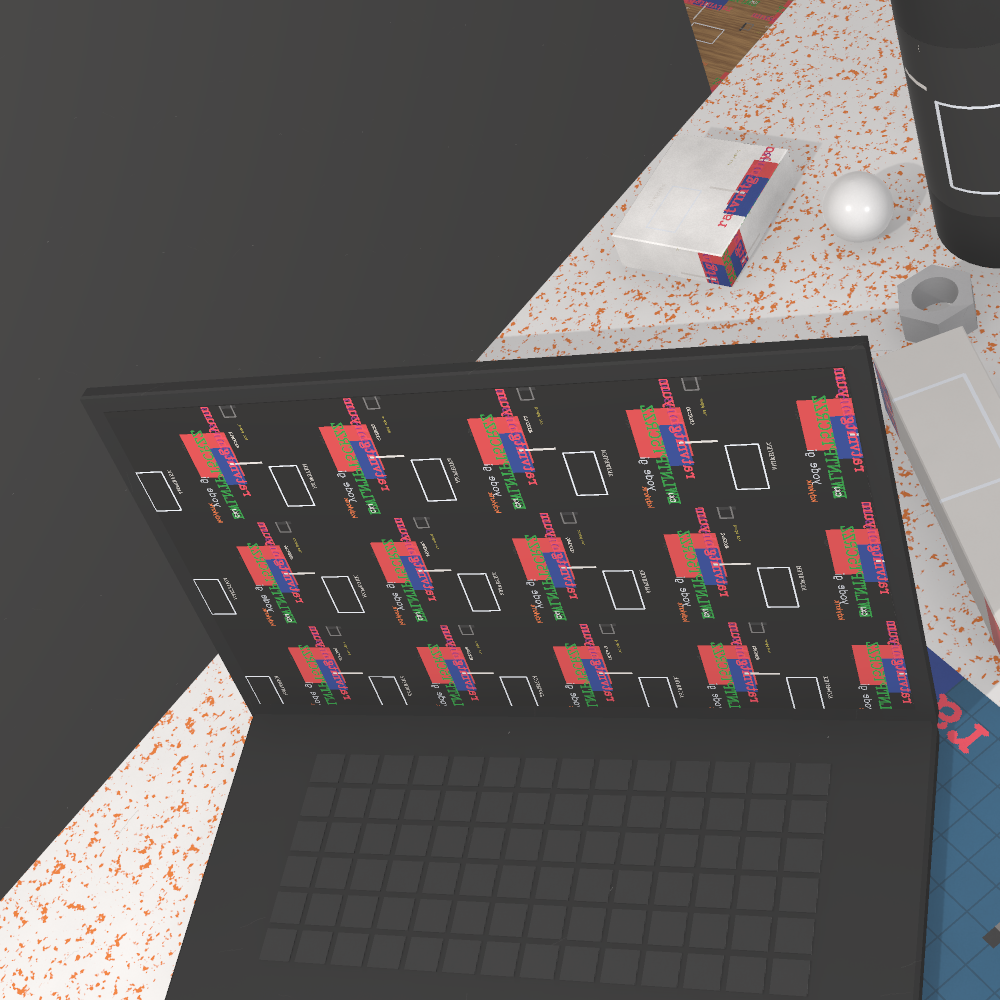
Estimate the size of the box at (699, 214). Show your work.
Real span ≈ 9.3 cm
Endpoints: (664, 273), (743, 143)
Span in pixels = sqrt((743 - 664)^2 + (273 - 143)^2) = 152 px
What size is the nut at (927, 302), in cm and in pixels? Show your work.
Real span ≈ 3.9 cm
Endpoints: (899, 307), (973, 295)
Span in pixels = sqrt((973 - 899)^2 + (307 - 295)^2) = 75 px
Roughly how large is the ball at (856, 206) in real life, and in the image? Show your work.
Real span ≈ 3.9 cm
Endpoints: (822, 206), (893, 206)
Span in pixels = 893 - 822 = 71 px
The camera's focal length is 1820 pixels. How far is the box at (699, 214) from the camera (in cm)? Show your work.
Depth = focal length * real span / span in pixels = 1820 * 9.3 / 152 = 111.4 cm
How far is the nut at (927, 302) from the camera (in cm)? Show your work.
Depth = focal length * real span / span in pixels = 1820 * 3.9 / 75 = 94.6 cm
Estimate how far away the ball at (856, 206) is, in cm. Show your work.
Depth = focal length * real span / span in pixels = 1820 * 3.9 / 71 = 100.0 cm
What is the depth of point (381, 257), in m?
1.23
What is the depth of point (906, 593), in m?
0.78
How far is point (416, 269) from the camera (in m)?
1.26
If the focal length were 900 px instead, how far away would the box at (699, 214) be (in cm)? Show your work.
Depth = focal length * real span / span in pixels = 900 * 9.3 / 152 = 55.1 cm
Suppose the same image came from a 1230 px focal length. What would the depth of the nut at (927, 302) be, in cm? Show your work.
Depth = focal length * real span / span in pixels = 1230 * 3.9 / 75 = 64.0 cm
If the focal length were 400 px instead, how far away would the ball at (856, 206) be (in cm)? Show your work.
Depth = focal length * real span / span in pixels = 400 * 3.9 / 71 = 22.0 cm
